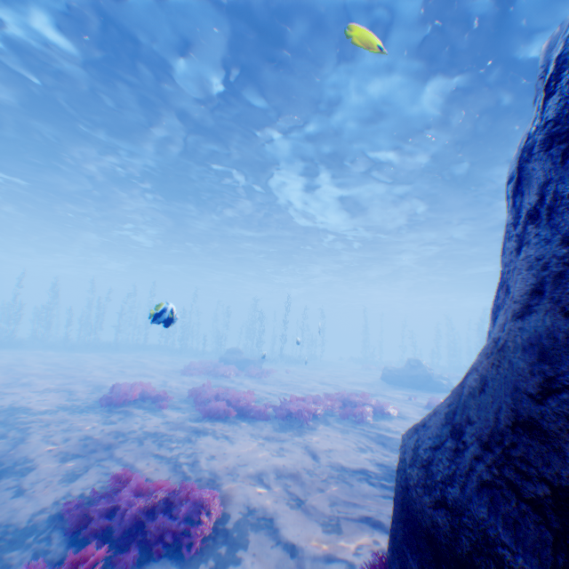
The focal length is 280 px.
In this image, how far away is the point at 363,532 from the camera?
4398 millimetres

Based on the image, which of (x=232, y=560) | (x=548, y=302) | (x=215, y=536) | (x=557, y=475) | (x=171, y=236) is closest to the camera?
(x=557, y=475)

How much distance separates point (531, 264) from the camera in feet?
8.29

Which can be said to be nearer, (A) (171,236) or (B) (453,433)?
(B) (453,433)

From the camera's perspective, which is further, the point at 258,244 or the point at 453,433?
the point at 258,244

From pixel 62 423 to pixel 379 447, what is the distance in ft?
30.8

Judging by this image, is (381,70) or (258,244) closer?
(381,70)

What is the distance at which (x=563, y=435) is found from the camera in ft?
5.86

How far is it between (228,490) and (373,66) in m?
13.4

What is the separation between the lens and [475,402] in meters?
2.50

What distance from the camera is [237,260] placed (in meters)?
39.4

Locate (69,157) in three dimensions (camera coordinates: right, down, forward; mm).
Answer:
(-13136, -7751, 17406)

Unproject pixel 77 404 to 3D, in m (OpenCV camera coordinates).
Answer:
(-7.50, 4.37, 10.32)

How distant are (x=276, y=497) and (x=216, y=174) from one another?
17.2m

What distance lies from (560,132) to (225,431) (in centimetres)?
957

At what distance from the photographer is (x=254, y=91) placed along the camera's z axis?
11.6m

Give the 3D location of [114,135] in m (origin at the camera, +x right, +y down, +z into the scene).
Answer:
(-8.99, -7.86, 15.02)

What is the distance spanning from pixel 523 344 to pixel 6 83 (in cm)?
1923

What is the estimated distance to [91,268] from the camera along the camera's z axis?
5344 centimetres

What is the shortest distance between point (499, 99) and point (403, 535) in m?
14.6

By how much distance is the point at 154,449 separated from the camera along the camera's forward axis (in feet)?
23.5

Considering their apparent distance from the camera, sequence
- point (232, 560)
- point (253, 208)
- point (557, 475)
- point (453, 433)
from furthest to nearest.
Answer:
point (253, 208), point (232, 560), point (453, 433), point (557, 475)

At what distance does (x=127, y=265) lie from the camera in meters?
48.3
